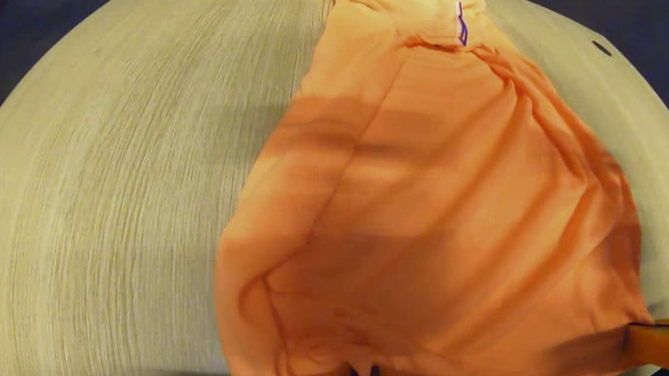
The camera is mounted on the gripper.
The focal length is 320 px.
[request] Work out which of the pale wooden table located at (99, 206) and point (226, 102) is closer to the camera. Answer in a sentence.
[reply] In the depth comparison of the pale wooden table located at (99, 206) and point (226, 102), the closer one is the pale wooden table located at (99, 206).
[request] Work out which of the orange shirt located at (426, 196) and point (271, 44) is closer to the camera. Answer in a sentence.
[reply] Between the orange shirt located at (426, 196) and point (271, 44), the one closer to the camera is the orange shirt located at (426, 196).
[request] How far into the scene is point (254, 332), counting from the camera? Roughly is fine. Answer in a sentence.
[reply] The estimated depth of point (254, 332) from the camera is 14 cm.
[request] For the log: distance between point (226, 102) and the orange shirt located at (426, 196)? Roughly is fine. Answer in a sentence.
[reply] Going straight from point (226, 102) to the orange shirt located at (426, 196) covers 16 cm.
